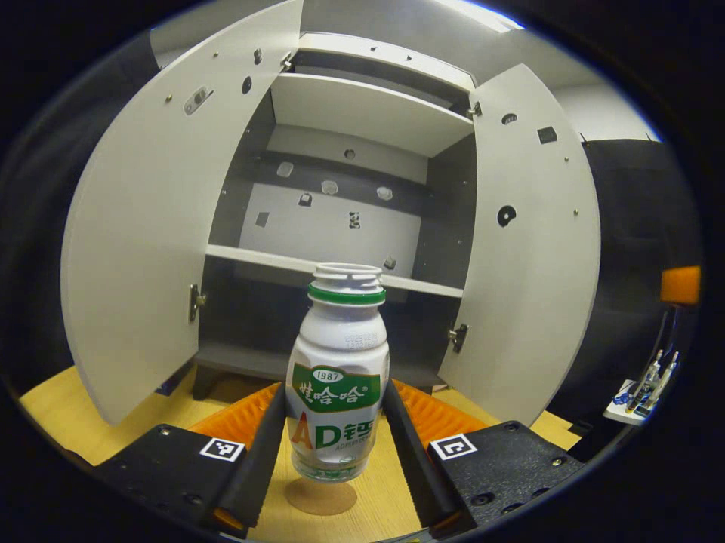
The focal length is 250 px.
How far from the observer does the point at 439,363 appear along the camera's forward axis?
1.484ft

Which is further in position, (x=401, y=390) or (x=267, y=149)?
(x=267, y=149)

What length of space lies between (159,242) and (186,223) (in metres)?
0.063

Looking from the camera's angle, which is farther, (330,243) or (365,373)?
(330,243)

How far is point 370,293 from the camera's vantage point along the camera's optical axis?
10.1 centimetres

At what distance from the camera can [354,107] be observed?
483 mm

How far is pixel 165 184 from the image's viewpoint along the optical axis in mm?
168

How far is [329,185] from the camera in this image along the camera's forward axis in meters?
0.636

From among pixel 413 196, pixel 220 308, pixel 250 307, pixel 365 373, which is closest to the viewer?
pixel 365 373

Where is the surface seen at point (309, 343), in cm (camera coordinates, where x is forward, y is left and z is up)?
(10.1, 2.3, -3.7)

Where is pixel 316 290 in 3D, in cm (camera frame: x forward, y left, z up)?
(10.0, 1.9, -0.9)

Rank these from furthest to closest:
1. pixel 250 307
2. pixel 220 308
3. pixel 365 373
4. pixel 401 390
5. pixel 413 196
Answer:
1. pixel 413 196
2. pixel 250 307
3. pixel 220 308
4. pixel 401 390
5. pixel 365 373

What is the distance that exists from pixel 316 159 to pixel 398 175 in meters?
0.252

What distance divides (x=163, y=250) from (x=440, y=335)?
511 mm

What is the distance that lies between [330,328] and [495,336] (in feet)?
1.117

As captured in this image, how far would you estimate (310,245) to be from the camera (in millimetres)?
645

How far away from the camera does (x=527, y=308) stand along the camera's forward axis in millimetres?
288

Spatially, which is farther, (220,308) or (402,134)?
(402,134)

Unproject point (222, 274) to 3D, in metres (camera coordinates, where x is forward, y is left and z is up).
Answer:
(0.432, 0.284, -0.007)

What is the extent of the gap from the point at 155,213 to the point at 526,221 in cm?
49.3

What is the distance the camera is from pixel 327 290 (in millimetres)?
98

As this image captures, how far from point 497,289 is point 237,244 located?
24.02 inches

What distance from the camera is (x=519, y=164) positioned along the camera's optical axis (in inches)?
12.90
